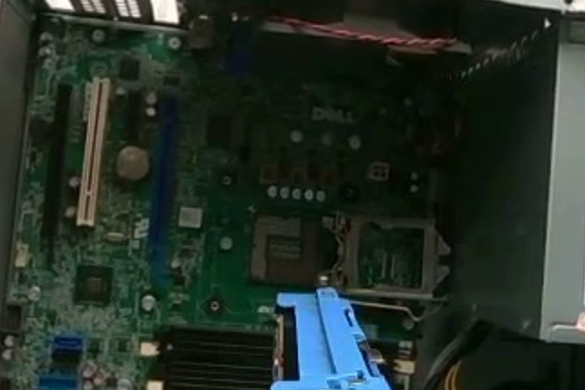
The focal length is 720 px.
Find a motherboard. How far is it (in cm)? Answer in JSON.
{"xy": [217, 168], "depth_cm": 42.6}
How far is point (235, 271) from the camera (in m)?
0.425
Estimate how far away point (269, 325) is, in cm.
42.7
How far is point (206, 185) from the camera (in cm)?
42.5
